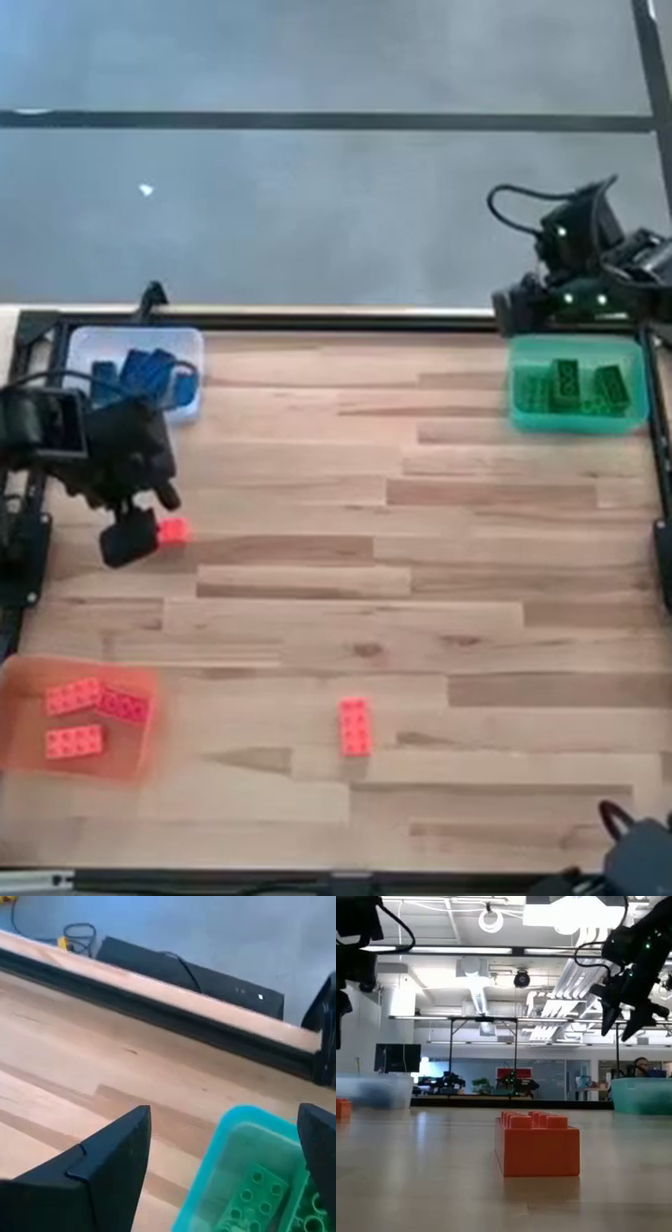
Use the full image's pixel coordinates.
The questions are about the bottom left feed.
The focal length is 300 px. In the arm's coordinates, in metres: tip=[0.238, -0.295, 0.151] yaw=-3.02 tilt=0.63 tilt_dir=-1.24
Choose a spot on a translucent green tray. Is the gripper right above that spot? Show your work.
Translucent green tray: at (242, 1132)
Spot straight below the gripper: (238, 1131)
Gap right in the image ≈ 0.003 m
Gap up in the image ≈ -0.001 m
Image right, in the arm's axes = (cos(yaw), sin(yaw)) = (cos(-3.02), sin(-3.02)) = (-0.993, -0.121)
Image up, in the arm's axes = (-sin(yaw), cos(yaw)) = (0.121, -0.993)
Move = gap right × image right + gap up × image up = 0.003 × (-0.993, -0.121) + (-0.001) × (0.121, -0.993) = (-0.003, 0.001) m
Goal = tip + move = (0.238, -0.295) + (-0.003, 0.001) = (0.235, -0.294) m
Length of the move = √((-0.003)² + 0.001²) = 0.003 m
Lined up (within 0.02 m)? 0.003 < 0.02, so yes
